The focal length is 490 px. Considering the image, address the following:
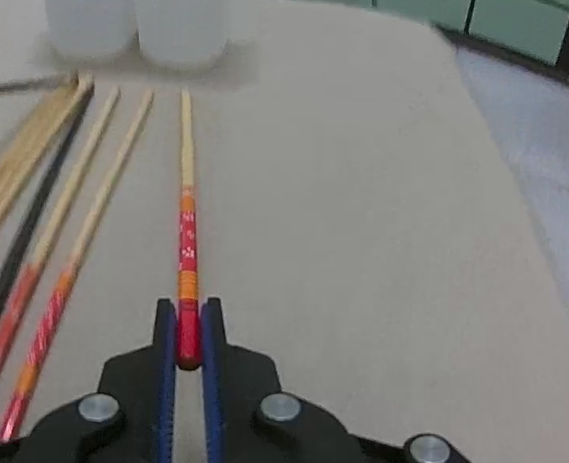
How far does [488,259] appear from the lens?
23.6cm

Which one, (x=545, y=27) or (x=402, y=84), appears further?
(x=545, y=27)

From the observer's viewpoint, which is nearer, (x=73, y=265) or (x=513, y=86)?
(x=73, y=265)

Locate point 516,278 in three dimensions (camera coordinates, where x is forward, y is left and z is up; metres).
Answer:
(0.229, -0.121, -0.025)

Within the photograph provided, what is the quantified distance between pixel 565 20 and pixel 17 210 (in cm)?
181.7

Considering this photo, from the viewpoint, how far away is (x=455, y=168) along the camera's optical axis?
0.28m

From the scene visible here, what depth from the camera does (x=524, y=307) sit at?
0.712 ft

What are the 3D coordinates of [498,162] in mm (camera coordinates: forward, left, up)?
(294, -142, 41)

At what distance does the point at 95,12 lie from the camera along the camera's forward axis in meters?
0.31

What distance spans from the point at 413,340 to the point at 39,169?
0.21 meters

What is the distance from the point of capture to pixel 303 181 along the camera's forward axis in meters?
0.26

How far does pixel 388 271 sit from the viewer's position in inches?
8.83

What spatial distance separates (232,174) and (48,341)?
130mm

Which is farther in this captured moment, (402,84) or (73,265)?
(402,84)

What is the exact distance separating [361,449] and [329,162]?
8.25 inches

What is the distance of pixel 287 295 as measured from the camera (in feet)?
0.68

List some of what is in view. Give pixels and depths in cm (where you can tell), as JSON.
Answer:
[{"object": "table", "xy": [342, 185], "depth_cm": 26.1}, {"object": "red chopstick", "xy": [186, 224]}]

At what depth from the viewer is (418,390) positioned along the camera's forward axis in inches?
7.24
